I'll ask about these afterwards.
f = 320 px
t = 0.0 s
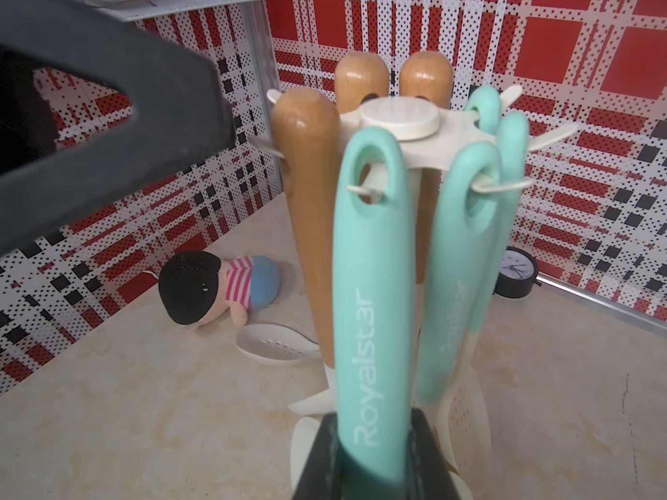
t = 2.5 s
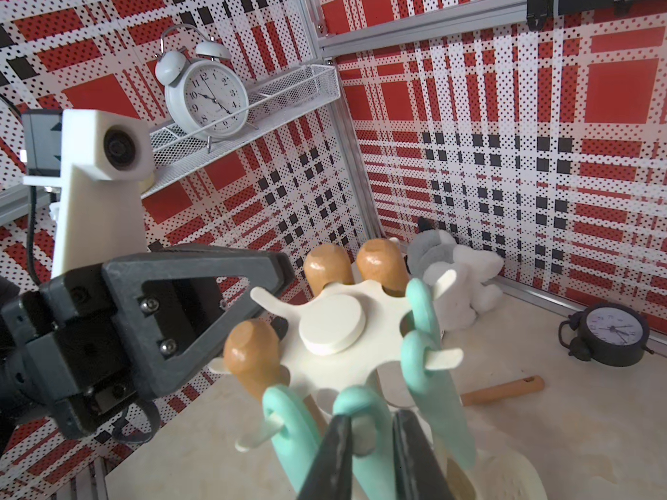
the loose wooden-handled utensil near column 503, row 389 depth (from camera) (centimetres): 46.5
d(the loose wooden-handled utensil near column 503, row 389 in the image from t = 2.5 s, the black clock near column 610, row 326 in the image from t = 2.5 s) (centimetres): 19.0
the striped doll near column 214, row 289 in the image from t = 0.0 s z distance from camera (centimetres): 52.9
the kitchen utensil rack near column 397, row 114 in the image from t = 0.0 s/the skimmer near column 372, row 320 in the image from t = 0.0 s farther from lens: kitchen utensil rack
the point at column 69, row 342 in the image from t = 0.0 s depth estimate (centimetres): 61.5
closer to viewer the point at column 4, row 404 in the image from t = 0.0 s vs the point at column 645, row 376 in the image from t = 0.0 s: point at column 645, row 376 in the image from t = 0.0 s
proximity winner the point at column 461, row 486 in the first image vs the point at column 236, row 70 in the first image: point at column 461, row 486 in the first image
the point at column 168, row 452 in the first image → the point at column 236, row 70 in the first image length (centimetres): 62.8
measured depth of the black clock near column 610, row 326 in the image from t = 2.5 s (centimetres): 45.2
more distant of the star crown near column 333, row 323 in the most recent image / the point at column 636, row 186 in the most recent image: point at column 636, row 186 in the most recent image
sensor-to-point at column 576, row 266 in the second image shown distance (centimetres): 53.8
